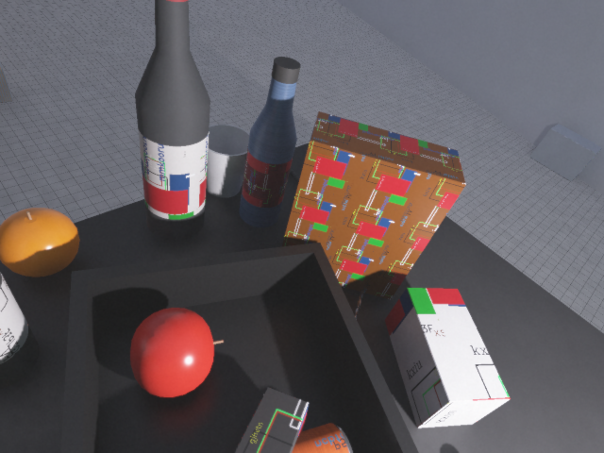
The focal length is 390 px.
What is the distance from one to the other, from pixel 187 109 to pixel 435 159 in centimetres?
25.9

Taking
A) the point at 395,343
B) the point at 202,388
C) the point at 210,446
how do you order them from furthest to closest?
the point at 395,343, the point at 202,388, the point at 210,446

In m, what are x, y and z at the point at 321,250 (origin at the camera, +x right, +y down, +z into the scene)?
(0.023, 0.028, 0.457)

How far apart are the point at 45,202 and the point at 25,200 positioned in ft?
0.224

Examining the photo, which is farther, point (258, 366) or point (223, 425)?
point (258, 366)

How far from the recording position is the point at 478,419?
415 mm

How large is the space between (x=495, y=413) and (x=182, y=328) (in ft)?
1.183

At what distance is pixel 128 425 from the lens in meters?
0.354

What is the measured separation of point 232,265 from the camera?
1.381ft

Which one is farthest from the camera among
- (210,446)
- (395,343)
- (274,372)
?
(395,343)

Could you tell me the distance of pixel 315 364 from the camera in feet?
1.421

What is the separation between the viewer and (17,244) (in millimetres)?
392

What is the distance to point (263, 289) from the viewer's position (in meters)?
0.475

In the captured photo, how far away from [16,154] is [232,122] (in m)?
1.012

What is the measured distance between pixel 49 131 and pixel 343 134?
1.871 m

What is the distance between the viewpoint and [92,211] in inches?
59.72

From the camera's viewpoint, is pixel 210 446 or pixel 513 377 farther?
pixel 513 377

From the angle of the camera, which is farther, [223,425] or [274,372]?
[274,372]

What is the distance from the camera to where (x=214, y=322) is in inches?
17.45

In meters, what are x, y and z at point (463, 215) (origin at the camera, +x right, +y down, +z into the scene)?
(0.839, -0.056, 2.018)

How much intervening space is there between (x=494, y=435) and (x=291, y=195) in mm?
413

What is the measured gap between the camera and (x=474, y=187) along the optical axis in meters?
2.231

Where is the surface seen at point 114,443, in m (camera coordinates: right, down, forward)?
(-0.165, 0.190, 0.342)
